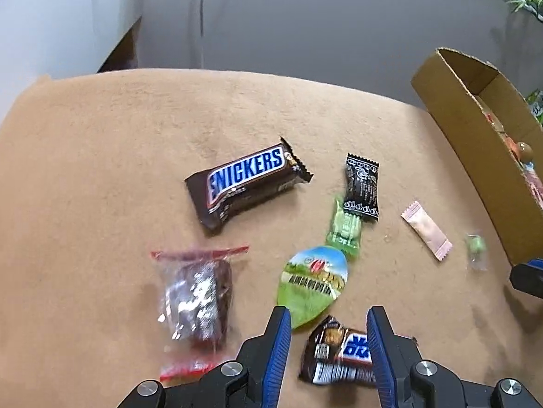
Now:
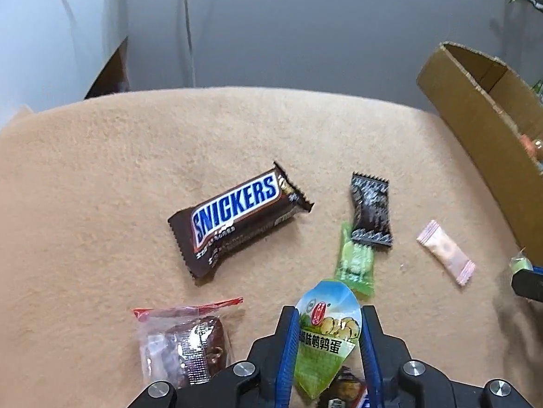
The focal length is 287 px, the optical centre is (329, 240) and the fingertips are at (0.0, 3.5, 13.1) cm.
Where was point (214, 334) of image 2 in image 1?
[221, 275]
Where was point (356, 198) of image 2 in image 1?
[350, 175]
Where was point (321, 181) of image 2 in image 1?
[320, 158]
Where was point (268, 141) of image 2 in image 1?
[276, 121]
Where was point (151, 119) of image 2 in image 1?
[172, 94]
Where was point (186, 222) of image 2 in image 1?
[202, 182]
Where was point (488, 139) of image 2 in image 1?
[472, 136]
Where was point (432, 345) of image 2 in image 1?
[408, 309]
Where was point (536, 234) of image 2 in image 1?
[513, 224]
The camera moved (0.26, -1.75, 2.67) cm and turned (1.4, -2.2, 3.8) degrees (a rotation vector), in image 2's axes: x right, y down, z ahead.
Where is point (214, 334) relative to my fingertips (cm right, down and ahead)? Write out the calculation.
In image 1: (221, 275)
Lens distortion: too large to triangulate
Estimated depth ~ 11.1 cm
Right of the camera ~ -4.9 cm
Down from the camera ~ 4.0 cm
From the fingertips = (right, down, depth) - fingertips = (-4.9, 4.0, 11.1) - (0.0, 3.5, 13.1) = (-4.9, 0.5, -2.0) cm
Would closing now pinch that exact spot? maybe
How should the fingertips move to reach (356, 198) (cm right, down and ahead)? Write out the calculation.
In image 1: (350, 175)
Lens distortion: too large to triangulate
Estimated depth ~ 18.3 cm
Right of the camera = (x - centre x) * depth / focal length = (356 - 329) * 18.3 / 287 = 1.7 cm
Down from the camera = (y - centre y) * depth / focal length = (198 - 240) * 18.3 / 287 = -2.7 cm
From the fingertips = (right, down, depth) - fingertips = (1.7, -2.7, 18.3) - (0.0, 3.5, 13.1) = (1.7, -6.2, 5.2) cm
Would closing now pinch that exact spot? no
